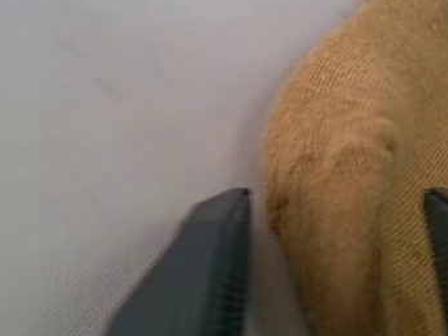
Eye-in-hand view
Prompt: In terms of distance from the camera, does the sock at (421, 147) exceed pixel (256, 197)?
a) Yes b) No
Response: a

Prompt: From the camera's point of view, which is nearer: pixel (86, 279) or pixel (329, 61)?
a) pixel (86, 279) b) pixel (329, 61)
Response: a

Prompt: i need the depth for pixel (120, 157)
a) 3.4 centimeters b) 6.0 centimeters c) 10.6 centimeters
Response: c

